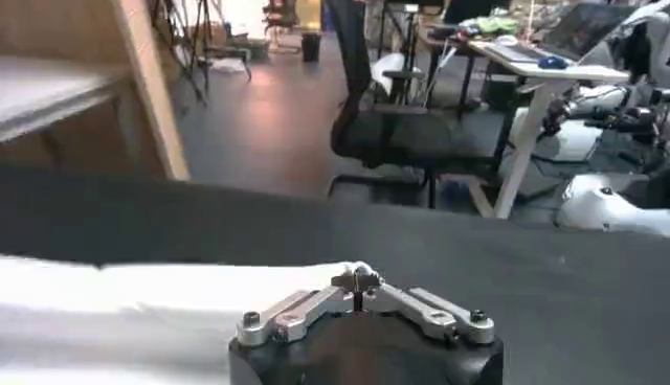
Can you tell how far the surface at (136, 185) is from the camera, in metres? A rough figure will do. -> It's roughly 0.47m from the lens.
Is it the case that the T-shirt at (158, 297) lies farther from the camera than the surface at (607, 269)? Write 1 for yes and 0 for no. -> 0
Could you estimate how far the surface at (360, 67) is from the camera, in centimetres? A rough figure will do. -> Somewhere near 148cm.
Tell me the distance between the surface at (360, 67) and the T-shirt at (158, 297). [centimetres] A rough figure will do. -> I'd say 137cm.
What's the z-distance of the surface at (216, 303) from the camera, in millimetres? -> 290mm, roughly.
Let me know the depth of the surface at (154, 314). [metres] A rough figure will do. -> That's 0.28m.
